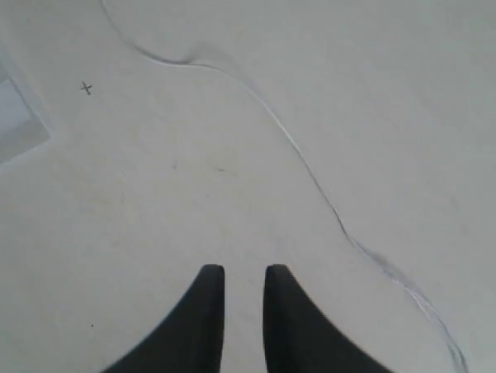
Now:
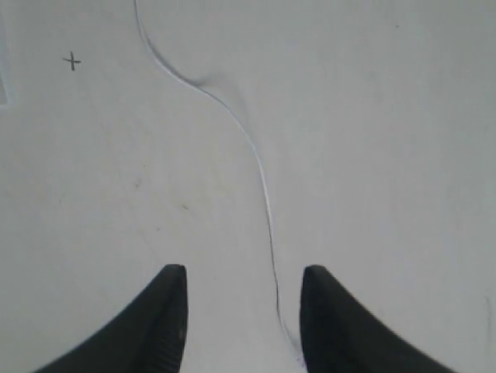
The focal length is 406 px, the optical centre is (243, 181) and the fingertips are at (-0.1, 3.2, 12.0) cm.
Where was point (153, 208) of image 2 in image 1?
[195, 180]
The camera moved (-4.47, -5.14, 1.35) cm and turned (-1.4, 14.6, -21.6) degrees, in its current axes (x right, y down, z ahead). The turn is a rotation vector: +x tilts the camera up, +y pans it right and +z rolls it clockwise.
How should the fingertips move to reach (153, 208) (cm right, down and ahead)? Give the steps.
In image 1: (195, 180)
Lens distortion: small
With the camera's turn undone = (195, 180) rotated by (1.4, -14.6, 21.6) degrees = (93, 131)
Disparity in y = 131 − 208 = -77 px
Pixels from centre = 131 − 181 = -50 px
Depth = (focal length × move down − pixels from centre × move ahead) ÷ disparity = (406 × (-5.14) − (-50) × 1.35) ÷ (-77) = (-2086.84 − (-67.5)) ÷ (-77) = -2019.34 ÷ (-77) = 26.2 cm
Right of the camera = (x − centre x) × depth ÷ focal length = (153 − 243) × 26.2 ÷ 406 = -5.8 cm
Down from the camera = (y − centre y) × depth ÷ focal length = (208 − 181) × 26.2 ÷ 406 = 1.7 cm
Offset = (right, down, depth) − fingertips = (-5.8, 1.7, 26.2) − (-0.1, 3.2, 12.0) = (-5.7, -1.5, 14.2) cm
Between the fingers? no
